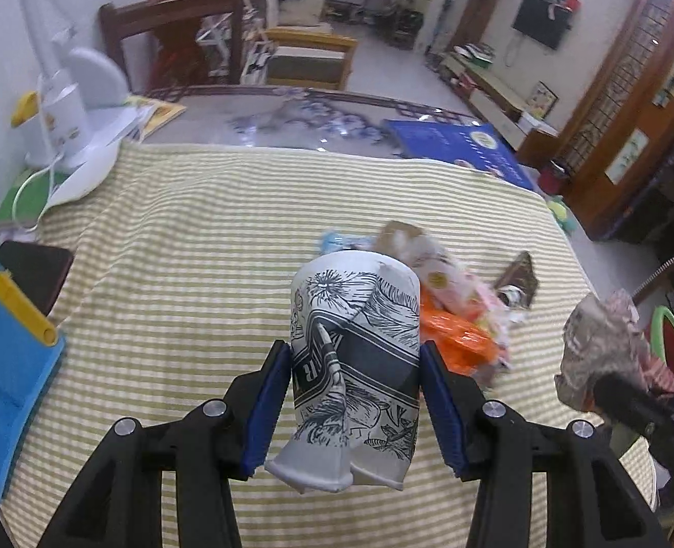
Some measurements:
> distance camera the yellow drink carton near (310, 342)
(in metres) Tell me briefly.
I can't answer that: there isn't a yellow drink carton in the photo.
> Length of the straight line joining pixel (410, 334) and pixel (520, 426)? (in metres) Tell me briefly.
It comes to 0.051 meters.
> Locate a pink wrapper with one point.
(452, 285)
